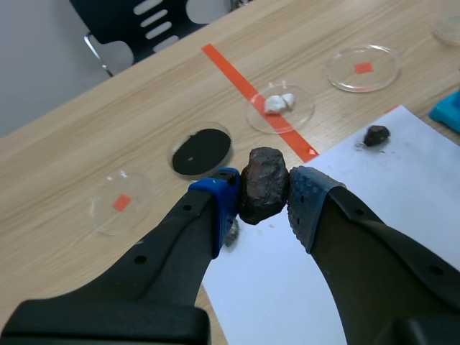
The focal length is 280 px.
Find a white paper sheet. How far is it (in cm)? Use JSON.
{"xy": [267, 289], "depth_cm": 26.1}
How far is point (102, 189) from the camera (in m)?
0.382
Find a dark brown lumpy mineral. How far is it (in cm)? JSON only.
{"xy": [266, 175], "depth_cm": 13.5}
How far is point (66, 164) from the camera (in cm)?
43.0
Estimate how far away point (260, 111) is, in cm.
38.7
